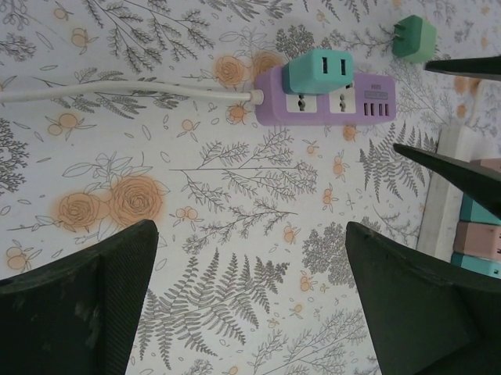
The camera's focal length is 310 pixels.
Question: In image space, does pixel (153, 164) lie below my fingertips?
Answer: no

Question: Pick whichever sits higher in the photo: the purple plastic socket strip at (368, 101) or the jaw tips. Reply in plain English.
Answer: The purple plastic socket strip at (368, 101) is higher in the photo.

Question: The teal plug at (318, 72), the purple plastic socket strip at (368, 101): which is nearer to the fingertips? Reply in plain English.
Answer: closer: the teal plug

